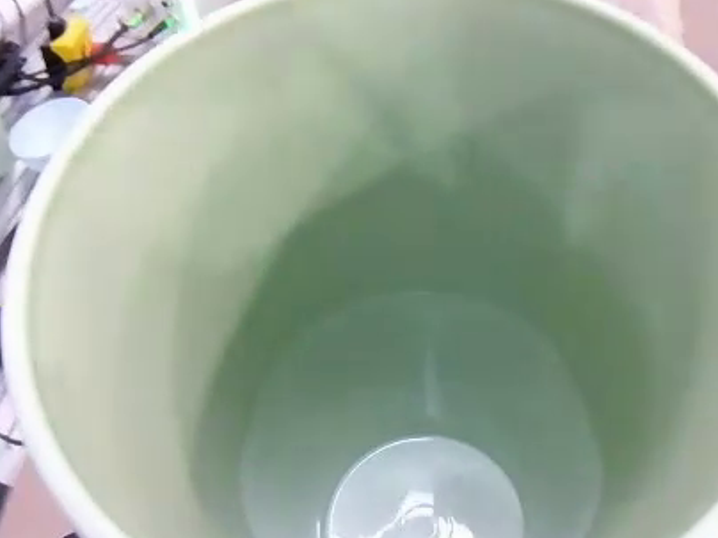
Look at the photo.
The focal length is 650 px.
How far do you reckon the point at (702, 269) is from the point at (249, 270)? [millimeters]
Roughly 85 mm
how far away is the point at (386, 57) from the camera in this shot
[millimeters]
Roughly 114 mm
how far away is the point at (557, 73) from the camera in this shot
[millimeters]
Roughly 106 mm
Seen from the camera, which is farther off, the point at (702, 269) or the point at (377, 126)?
The point at (377, 126)
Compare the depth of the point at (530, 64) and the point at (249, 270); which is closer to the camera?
The point at (530, 64)
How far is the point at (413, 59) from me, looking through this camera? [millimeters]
Roughly 114 mm
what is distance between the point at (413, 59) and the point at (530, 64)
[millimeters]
Roughly 22 mm
